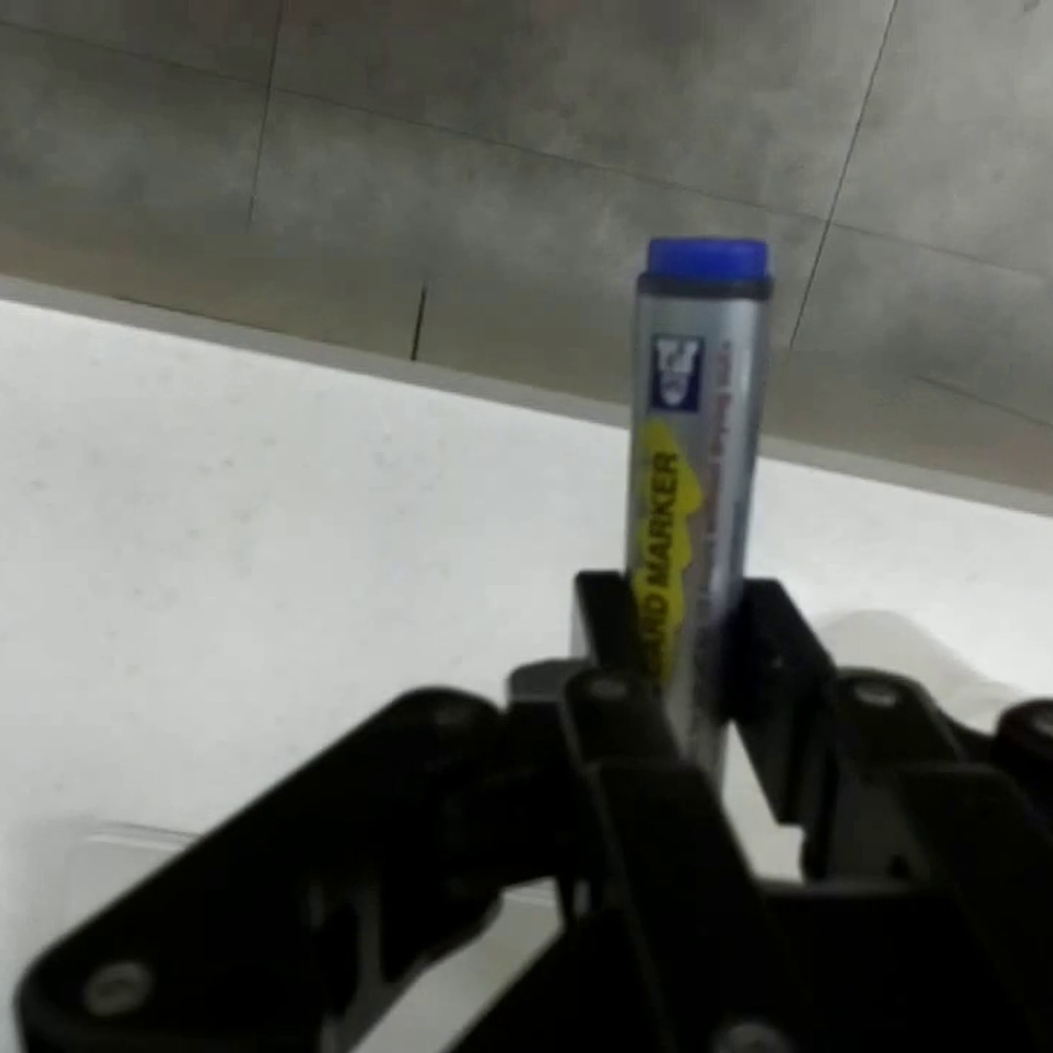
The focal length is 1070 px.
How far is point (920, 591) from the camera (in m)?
0.331
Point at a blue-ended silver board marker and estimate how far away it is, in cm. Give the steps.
Position in the image: (702, 287)
Endpoints: (629, 506), (749, 511)
Apparent size = sqrt((749 - 629)^2 + (511 - 506)^2) = 120 px
True size: about 1.7 cm
Distance from the camera = focal length * true size / apparent size = 1070 * 1.7 / 120 = 15.2 cm
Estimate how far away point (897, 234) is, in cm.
117.5
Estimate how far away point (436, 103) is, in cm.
110.6
